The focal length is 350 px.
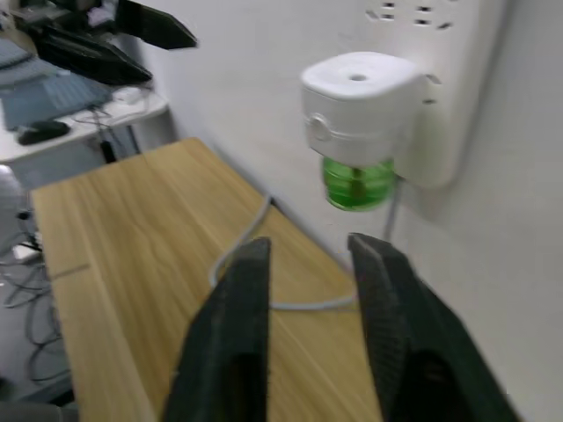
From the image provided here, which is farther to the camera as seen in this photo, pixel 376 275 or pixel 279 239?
pixel 279 239

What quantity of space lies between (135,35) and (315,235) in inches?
12.97

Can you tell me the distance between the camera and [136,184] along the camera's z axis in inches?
22.40

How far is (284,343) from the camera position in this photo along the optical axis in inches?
13.11

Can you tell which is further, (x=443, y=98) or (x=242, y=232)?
(x=242, y=232)

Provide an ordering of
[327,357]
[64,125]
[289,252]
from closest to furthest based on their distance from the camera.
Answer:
[327,357], [289,252], [64,125]

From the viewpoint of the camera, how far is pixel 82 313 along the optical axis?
37.4 cm

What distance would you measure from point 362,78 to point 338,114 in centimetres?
2.7

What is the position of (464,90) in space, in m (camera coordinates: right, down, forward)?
(0.106, -0.071, 0.195)

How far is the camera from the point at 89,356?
33.3 cm

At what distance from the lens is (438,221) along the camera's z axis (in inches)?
11.00

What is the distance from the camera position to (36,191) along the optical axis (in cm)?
57.6

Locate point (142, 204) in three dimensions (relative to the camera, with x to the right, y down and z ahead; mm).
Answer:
(-209, -14, 521)

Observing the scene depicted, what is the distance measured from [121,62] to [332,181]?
16.1 cm

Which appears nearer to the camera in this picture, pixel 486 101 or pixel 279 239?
pixel 486 101

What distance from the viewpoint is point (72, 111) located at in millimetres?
847

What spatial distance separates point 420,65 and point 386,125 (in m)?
0.058

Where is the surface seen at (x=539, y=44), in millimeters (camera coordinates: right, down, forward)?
(131, -86, 169)

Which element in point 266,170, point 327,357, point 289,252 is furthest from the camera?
point 266,170

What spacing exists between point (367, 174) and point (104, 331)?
0.316m

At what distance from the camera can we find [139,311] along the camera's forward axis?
1.216 ft

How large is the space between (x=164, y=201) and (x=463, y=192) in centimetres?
41.4

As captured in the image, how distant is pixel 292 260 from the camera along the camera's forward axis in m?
0.417
